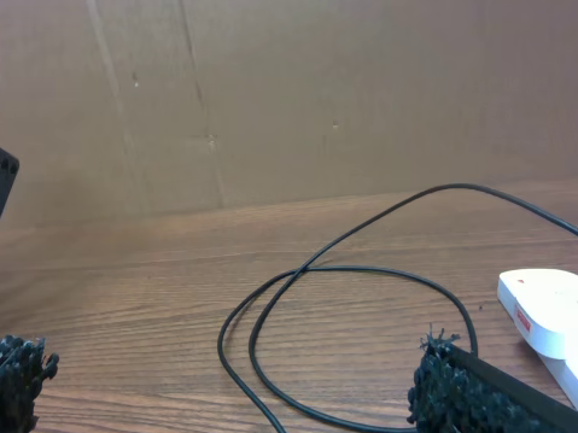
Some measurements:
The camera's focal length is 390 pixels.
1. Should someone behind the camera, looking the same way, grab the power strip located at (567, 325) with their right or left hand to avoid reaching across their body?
right
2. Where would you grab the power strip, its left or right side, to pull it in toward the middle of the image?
left
